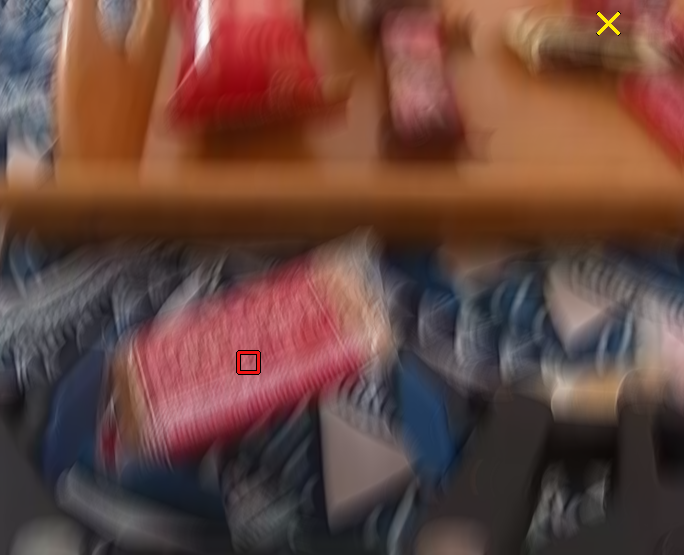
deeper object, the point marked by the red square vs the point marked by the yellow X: point marked by the yellow X
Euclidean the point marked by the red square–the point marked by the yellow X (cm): 25.4
